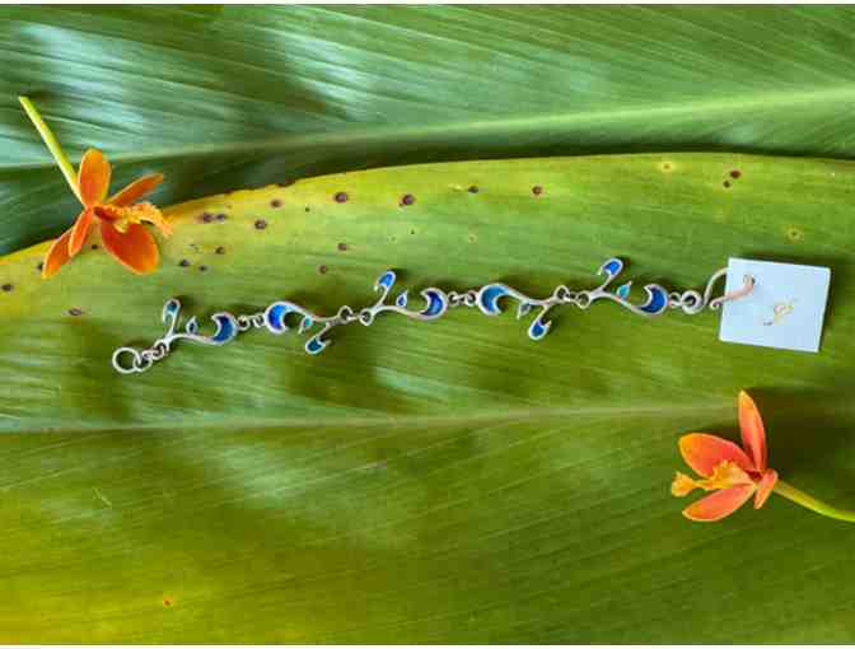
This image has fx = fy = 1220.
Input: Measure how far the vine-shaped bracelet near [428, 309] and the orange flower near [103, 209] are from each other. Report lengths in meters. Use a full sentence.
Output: Between the vine-shaped bracelet near [428, 309] and the orange flower near [103, 209], the distance is 0.101 meters.
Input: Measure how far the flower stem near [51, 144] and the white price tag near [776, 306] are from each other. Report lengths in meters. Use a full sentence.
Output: Between the flower stem near [51, 144] and the white price tag near [776, 306], the distance is 0.220 meters.
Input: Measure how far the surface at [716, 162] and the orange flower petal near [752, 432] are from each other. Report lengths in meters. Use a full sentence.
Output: Between the surface at [716, 162] and the orange flower petal near [752, 432], the distance is 0.080 meters.
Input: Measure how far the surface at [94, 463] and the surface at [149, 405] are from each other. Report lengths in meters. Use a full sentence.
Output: Between the surface at [94, 463] and the surface at [149, 405], the distance is 0.024 meters.
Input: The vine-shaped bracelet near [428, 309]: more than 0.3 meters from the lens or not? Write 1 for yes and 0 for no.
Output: 1
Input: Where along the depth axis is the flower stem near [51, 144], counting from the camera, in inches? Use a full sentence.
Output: In this image, the depth of the flower stem near [51, 144] is roughly 14.1 inches.
